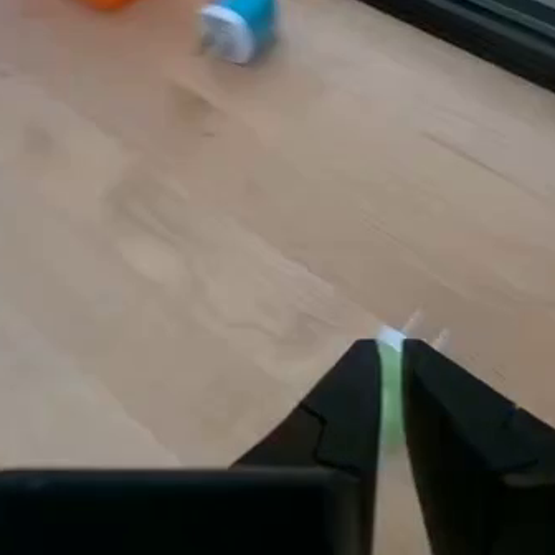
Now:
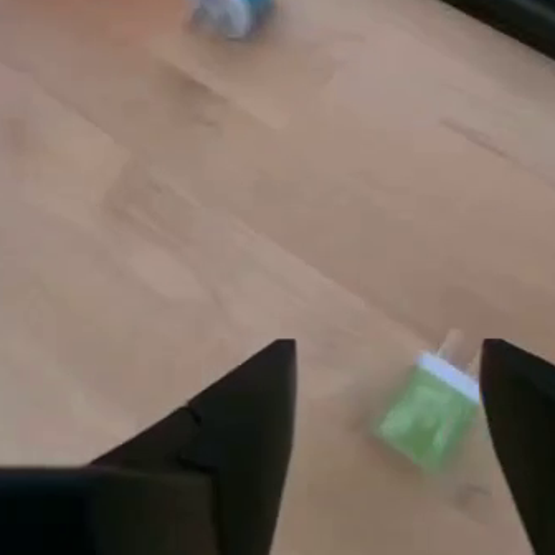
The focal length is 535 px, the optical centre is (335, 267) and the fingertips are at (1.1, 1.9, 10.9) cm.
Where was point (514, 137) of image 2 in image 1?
[496, 150]
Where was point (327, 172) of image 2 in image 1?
[316, 177]
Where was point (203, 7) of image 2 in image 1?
[211, 33]
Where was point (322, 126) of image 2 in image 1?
[314, 138]
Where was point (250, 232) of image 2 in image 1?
[240, 229]
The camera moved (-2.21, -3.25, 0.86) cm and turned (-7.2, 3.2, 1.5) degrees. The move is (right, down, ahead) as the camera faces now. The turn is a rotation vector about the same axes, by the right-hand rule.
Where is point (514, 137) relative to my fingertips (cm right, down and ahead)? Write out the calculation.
Same point in image 1: (496, 150)
Lens distortion: small
Corrected for the turn = (496, 150) rotated by (7.2, -3.2, -1.5) degrees = (465, 76)
Shift in y = 76 - 137 = -61 px
Pixels from centre = 76 - 267 = -191 px
Depth = (focal length * move down - pixels from centre * move ahead) / shift = (535 * (-3.25) - (-191) * 0.86) / (-61) = (-1738.75 - (-164.26)) / (-61) = -1574.49 / (-61) = 25.8 cm
Right of the camera = (x - centre x) * depth / focal length = (514 - 335) * 25.8 / 535 = 8.6 cm
Down from the camera = (y - centre y) * depth / focal length = (137 - 267) * 25.8 / 535 = -6.3 cm
From the fingertips = (right, down, depth) - fingertips = (8.6, -6.3, 25.8) - (1.1, 1.9, 10.9) = (7.5, -8.2, 14.9) cm
Is that point where the fingertips would close? no
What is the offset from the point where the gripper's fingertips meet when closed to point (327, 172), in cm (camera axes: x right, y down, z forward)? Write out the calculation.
Same point in image 1: (316, 177)
Lens distortion: small
Corrected for the turn = (316, 177) rotated by (7.2, -3.2, -1.5) degrees = (282, 106)
Shift in y = 106 - 172 = -66 px
Pixels from centre = 106 - 267 = -161 px
Depth = (focal length * move down - pixels from centre * move ahead) / shift = (535 * (-3.25) - (-161) * 0.86) / (-66) = (-1738.75 - (-138.46)) / (-66) = -1600.29 / (-66) = 24.2 cm
Right of the camera = (x - centre x) * depth / focal length = (327 - 335) * 24.2 / 535 = -0.4 cm
Down from the camera = (y - centre y) * depth / focal length = (172 - 267) * 24.2 / 535 = -4.3 cm
From the fingertips = (right, down, depth) - fingertips = (-0.4, -4.3, 24.2) - (1.1, 1.9, 10.9) = (-1.5, -6.2, 13.3) cm
Is that point where the fingertips would close? no
